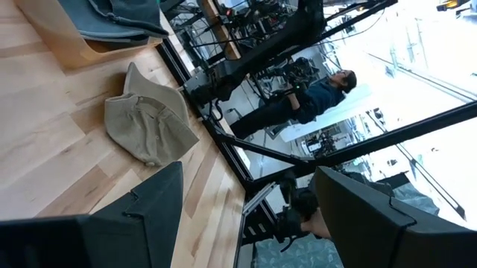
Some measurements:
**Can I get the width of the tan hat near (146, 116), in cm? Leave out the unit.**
17.4

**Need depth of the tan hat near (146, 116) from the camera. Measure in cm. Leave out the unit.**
49.9

